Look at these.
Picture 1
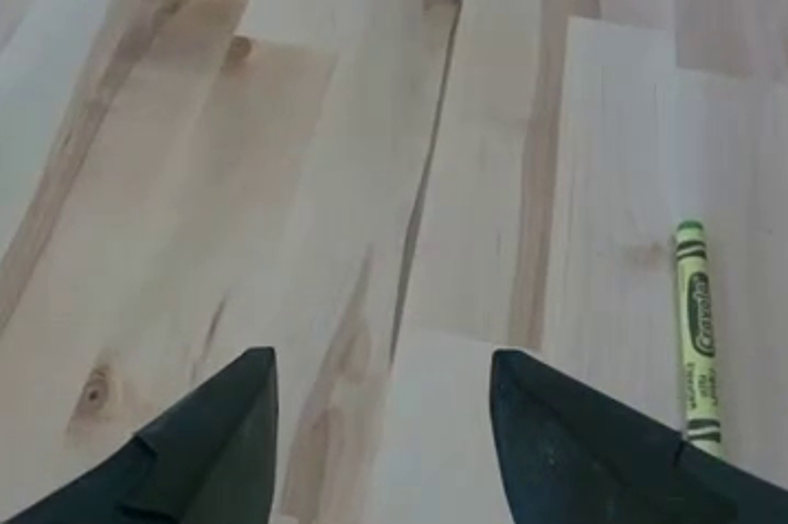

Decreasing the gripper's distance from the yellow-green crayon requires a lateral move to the right.
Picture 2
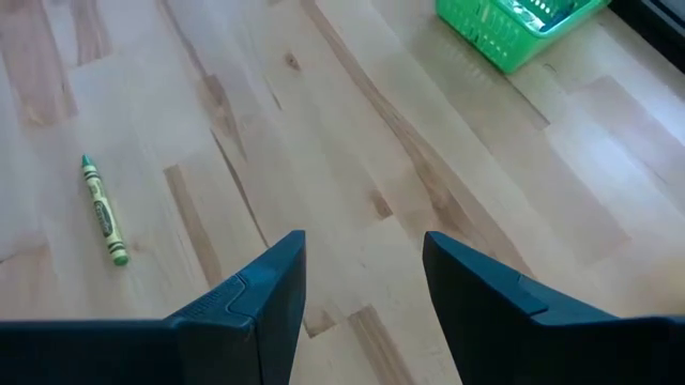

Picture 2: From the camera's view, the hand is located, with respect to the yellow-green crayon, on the right.
